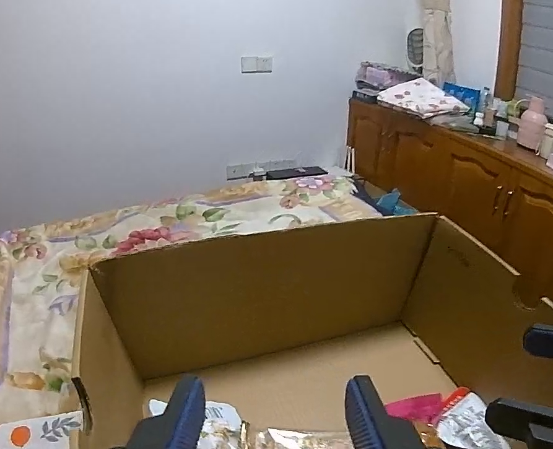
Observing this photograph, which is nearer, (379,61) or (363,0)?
(363,0)

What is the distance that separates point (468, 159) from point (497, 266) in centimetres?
140.4

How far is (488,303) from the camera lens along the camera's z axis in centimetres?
27.5

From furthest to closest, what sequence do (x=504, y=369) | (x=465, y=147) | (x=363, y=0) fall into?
(x=363, y=0)
(x=465, y=147)
(x=504, y=369)

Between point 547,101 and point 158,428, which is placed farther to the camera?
point 547,101

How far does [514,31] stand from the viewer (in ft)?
4.814

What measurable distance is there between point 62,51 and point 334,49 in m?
1.451

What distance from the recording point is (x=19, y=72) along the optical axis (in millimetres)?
1418

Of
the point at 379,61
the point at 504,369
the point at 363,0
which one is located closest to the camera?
the point at 504,369

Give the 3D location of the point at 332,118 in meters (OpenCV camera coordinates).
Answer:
(0.337, -0.650, 2.243)

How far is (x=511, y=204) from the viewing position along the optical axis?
1.292 metres

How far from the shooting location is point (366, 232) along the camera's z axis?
317 mm

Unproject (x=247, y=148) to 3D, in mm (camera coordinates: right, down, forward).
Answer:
(-162, -429, 2124)

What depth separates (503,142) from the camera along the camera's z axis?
150.8 centimetres

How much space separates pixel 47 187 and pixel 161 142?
2.116 ft

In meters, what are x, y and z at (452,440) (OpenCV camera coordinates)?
(0.135, 0.157, 0.230)

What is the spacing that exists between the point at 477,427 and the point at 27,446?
0.369m

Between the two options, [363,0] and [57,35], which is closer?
[57,35]

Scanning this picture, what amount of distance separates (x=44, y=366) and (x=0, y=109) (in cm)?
149.3

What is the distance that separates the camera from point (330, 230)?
1.000 ft

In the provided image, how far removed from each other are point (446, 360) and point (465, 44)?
2039 mm

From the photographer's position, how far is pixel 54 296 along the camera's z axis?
0.825 metres

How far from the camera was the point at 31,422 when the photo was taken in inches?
9.67
